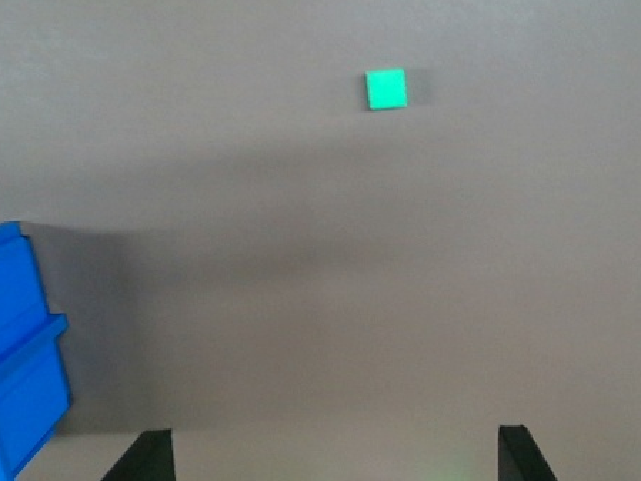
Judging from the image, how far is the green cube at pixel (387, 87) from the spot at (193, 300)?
32.9 centimeters.
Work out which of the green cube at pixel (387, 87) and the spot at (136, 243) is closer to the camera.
The green cube at pixel (387, 87).
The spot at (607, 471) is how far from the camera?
66.4 centimeters.
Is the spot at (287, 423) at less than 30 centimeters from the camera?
No.
